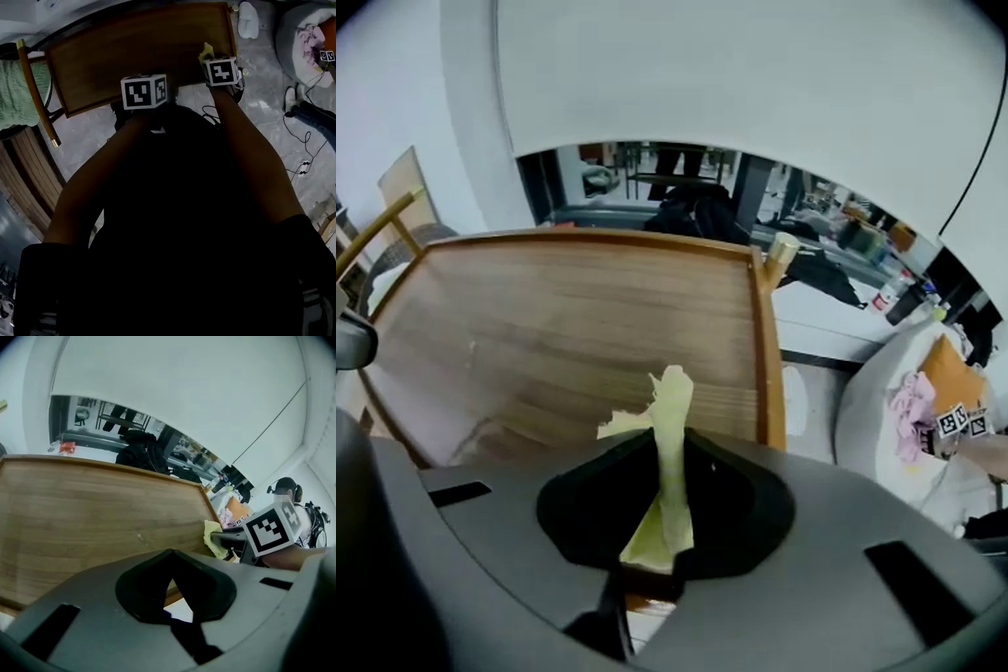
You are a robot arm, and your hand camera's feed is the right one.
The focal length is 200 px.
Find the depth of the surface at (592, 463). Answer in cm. 6.2
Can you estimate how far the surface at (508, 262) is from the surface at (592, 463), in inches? 10.9
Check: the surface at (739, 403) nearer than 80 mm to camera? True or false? False.
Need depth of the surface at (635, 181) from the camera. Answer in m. 1.304
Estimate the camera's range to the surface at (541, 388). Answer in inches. 5.1
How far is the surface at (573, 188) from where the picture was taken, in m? 0.924
